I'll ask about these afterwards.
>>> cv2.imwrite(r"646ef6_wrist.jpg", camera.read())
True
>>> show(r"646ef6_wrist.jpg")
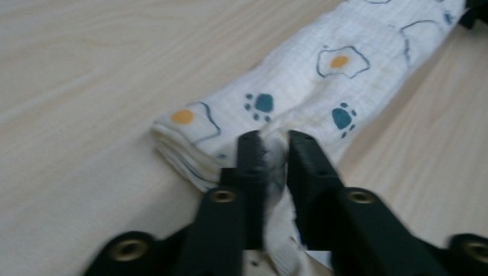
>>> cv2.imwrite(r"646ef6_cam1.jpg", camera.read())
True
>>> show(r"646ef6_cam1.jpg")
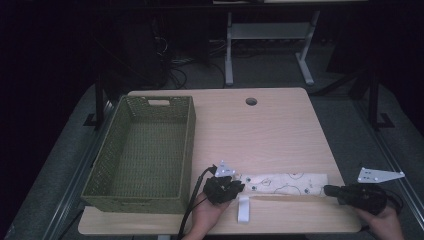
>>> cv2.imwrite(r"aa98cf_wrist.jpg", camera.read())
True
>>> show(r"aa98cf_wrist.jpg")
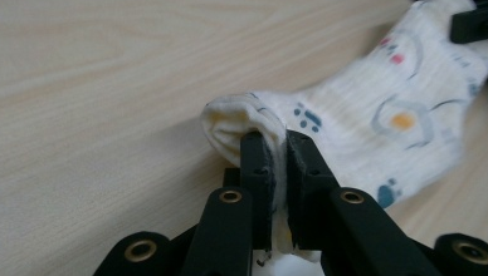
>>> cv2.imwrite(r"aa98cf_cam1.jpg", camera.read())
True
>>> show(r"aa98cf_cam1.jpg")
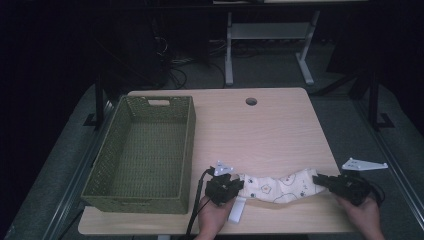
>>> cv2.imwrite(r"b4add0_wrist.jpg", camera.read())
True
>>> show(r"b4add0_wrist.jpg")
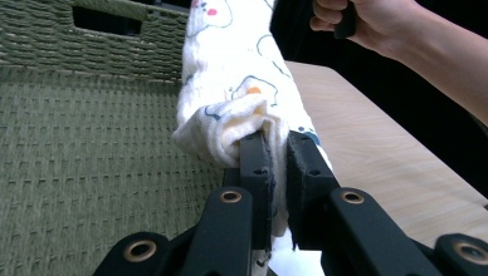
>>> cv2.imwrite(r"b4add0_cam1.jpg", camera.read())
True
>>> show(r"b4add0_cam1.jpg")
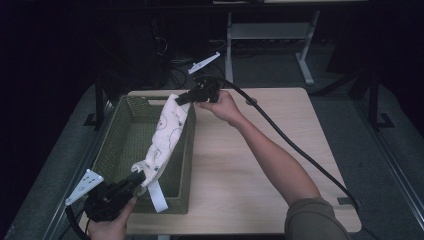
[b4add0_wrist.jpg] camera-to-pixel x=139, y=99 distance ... 390 mm.
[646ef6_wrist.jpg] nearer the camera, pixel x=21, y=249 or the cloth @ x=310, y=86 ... Pixel x=21, y=249.
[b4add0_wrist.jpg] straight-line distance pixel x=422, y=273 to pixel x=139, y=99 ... 396 mm.
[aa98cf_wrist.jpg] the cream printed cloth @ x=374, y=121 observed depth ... 166 mm.
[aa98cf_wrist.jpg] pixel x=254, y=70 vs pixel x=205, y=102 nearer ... Pixel x=205, y=102.
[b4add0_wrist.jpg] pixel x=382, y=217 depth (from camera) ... 62 mm.
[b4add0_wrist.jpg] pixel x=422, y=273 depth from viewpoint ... 46 mm.
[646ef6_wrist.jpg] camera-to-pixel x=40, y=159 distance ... 118 mm.
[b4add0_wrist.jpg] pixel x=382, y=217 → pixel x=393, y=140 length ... 578 mm.
